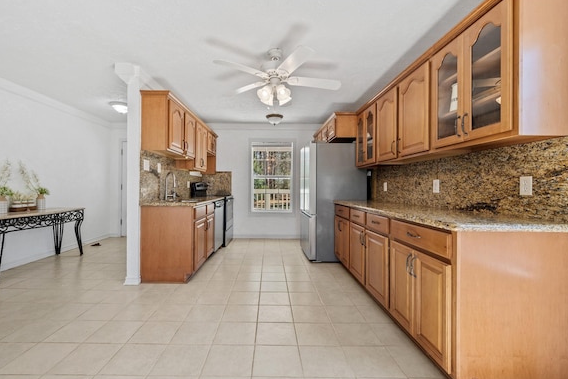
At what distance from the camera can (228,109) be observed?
15.2 ft

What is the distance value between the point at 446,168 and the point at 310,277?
1.90 metres

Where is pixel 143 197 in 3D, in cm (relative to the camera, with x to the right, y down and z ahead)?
(-168, 9, 319)

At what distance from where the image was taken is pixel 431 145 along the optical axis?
2272 mm

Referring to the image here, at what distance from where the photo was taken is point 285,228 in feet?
19.2

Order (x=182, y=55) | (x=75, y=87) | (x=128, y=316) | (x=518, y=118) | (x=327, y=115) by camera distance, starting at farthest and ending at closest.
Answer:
1. (x=327, y=115)
2. (x=75, y=87)
3. (x=182, y=55)
4. (x=128, y=316)
5. (x=518, y=118)

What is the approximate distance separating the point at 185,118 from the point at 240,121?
1895 mm

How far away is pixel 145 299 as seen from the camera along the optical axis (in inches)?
104

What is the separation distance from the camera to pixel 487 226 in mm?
1441

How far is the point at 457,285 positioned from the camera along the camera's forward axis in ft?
4.89

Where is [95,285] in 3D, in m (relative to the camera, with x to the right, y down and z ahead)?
(-2.10, 1.06, 2.95)

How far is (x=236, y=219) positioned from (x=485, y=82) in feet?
16.0

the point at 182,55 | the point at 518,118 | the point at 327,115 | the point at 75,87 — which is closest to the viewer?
the point at 518,118

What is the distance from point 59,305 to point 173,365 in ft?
5.24

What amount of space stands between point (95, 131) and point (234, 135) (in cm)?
265

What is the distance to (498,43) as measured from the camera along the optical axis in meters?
1.60

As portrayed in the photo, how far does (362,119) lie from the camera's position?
12.7 ft

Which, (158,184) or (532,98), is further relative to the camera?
(158,184)

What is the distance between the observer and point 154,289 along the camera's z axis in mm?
2897

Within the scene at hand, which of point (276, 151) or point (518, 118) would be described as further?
point (276, 151)

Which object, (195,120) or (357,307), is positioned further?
(195,120)

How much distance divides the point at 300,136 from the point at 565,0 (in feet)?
14.7

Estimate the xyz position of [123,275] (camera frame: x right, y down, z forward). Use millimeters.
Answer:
(-1997, 1064, 3317)
